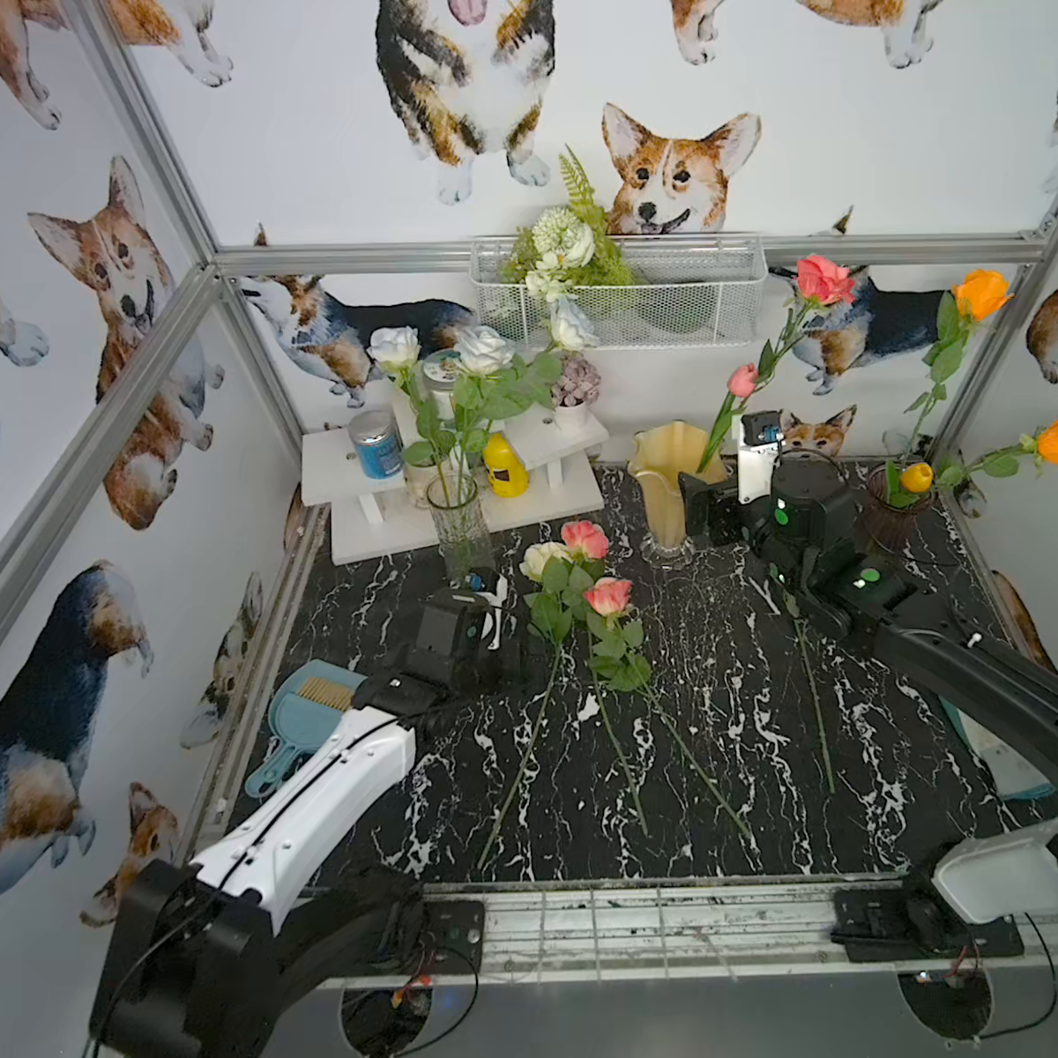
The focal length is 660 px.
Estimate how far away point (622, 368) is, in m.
1.113
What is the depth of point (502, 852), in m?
0.815
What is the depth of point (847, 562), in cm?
61.4
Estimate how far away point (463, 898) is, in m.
0.785
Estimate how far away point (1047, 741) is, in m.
0.461
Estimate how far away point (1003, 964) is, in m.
0.735
